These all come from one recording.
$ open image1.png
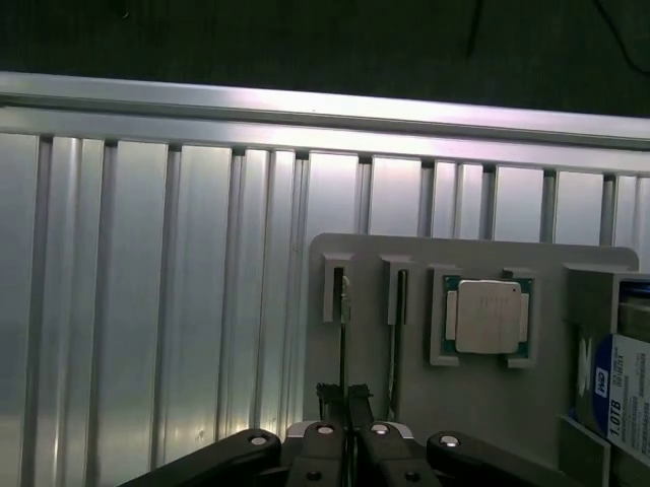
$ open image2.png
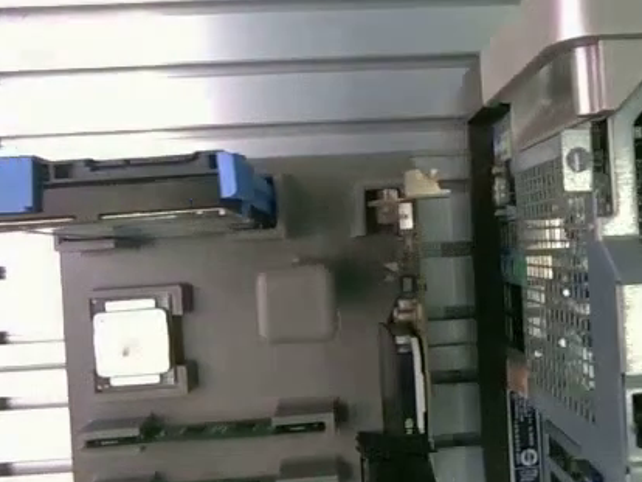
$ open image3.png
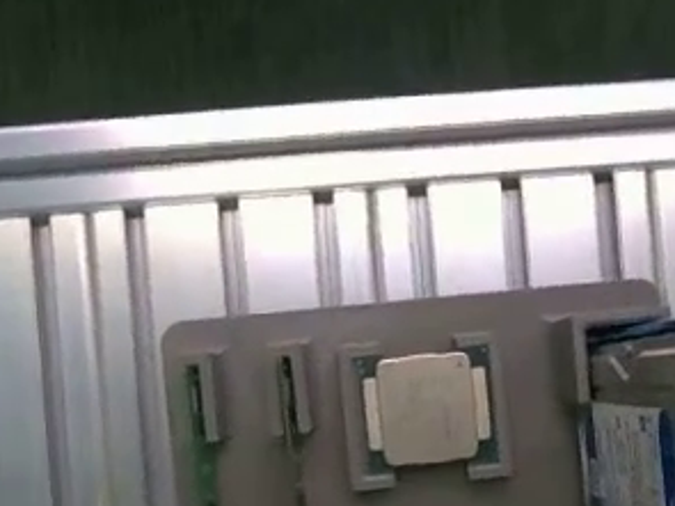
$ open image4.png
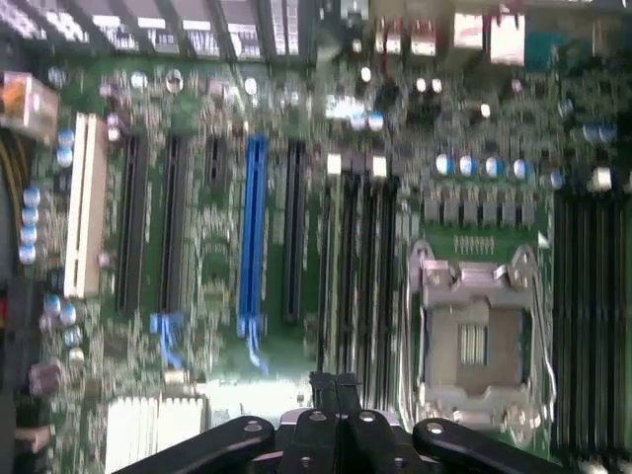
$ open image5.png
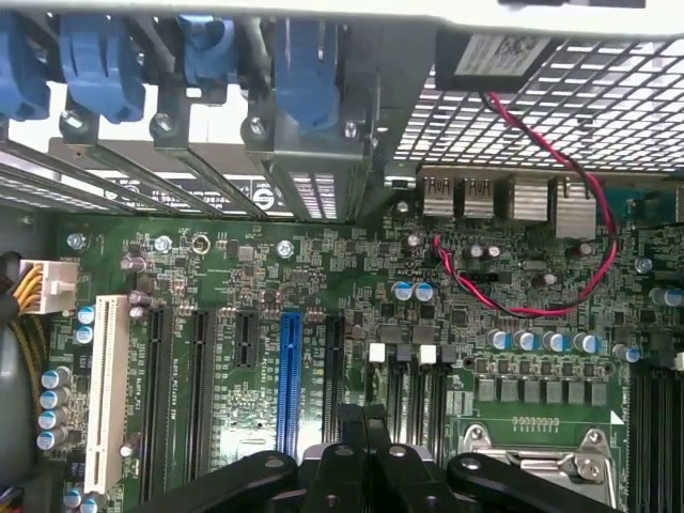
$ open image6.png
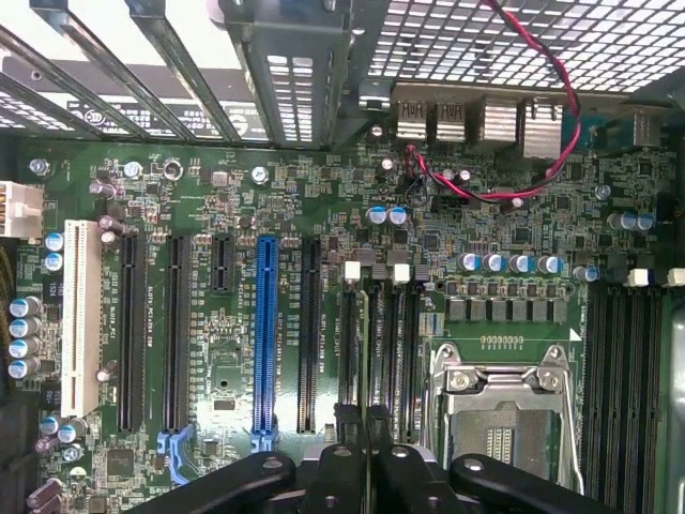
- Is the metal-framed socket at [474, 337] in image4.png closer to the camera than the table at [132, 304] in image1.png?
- yes
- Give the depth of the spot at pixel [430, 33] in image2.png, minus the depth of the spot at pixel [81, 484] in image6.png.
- 18.6 cm
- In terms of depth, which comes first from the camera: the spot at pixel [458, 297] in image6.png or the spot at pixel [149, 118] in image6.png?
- the spot at pixel [149, 118] in image6.png
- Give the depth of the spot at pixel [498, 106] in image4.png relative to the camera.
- approx. 21.0 cm
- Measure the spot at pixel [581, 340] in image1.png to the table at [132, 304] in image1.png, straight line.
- approx. 27.7 cm
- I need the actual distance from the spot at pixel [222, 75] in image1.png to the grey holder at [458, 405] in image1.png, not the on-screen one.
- approx. 106.4 cm
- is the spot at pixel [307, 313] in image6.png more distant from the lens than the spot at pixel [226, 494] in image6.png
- yes
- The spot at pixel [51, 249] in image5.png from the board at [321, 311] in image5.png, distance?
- approx. 13.2 cm
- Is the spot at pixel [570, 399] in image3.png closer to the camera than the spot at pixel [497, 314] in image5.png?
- no
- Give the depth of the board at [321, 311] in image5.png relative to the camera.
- approx. 19.9 cm
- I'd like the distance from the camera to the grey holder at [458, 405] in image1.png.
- approx. 24.5 cm
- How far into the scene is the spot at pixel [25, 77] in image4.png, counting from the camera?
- approx. 17.6 cm
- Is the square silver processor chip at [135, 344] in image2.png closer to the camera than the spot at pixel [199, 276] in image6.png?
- no
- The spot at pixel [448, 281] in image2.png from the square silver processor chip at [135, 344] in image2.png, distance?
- approx. 19.1 cm
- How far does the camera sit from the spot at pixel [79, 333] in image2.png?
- approx. 37.8 cm
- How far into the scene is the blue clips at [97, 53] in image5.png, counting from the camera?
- approx. 7.8 cm
